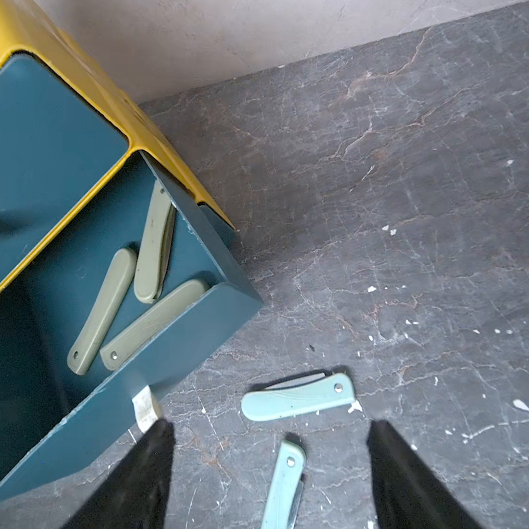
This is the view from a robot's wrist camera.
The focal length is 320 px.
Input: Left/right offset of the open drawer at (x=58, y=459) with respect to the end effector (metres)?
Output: My estimate is 0.132m left.
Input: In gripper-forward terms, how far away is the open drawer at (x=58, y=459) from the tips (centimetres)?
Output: 5.7cm more.
